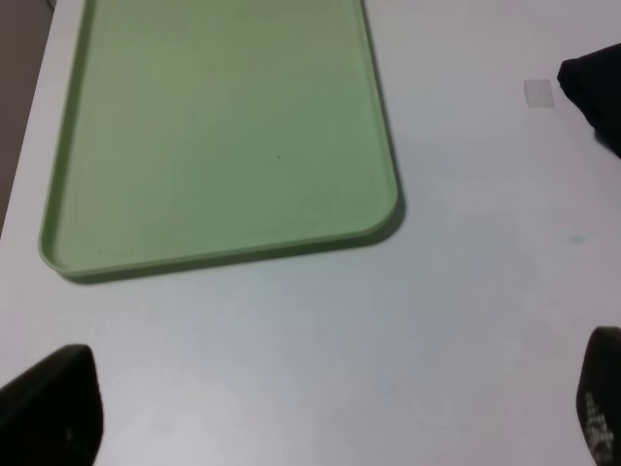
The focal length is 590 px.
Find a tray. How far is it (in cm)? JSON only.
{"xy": [223, 135], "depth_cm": 48.2}
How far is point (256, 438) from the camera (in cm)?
35.5
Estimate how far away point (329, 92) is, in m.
0.49
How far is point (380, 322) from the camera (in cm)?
38.3
